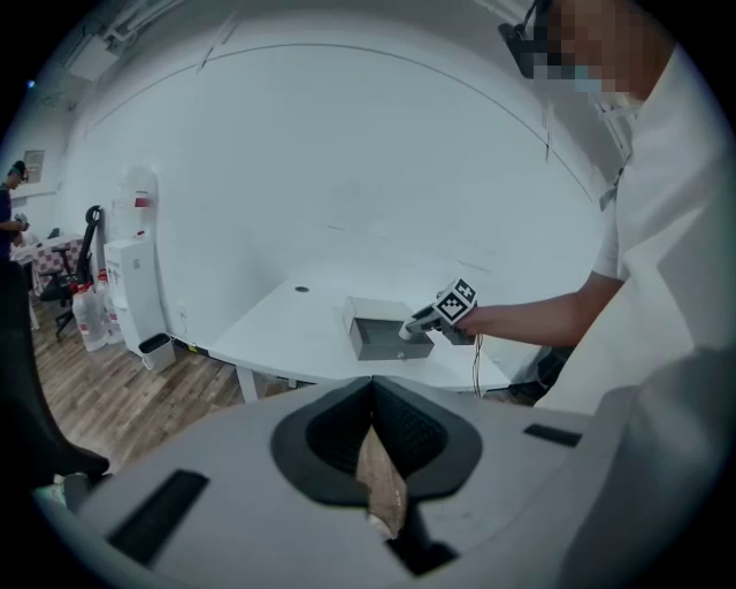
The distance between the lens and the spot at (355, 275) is 0.881 metres.
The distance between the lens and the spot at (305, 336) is 0.469 metres.
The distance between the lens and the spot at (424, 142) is 0.678 metres.
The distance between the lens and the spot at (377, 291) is 0.922 metres.
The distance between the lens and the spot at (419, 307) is 0.911 metres.
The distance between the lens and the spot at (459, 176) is 0.749 metres.
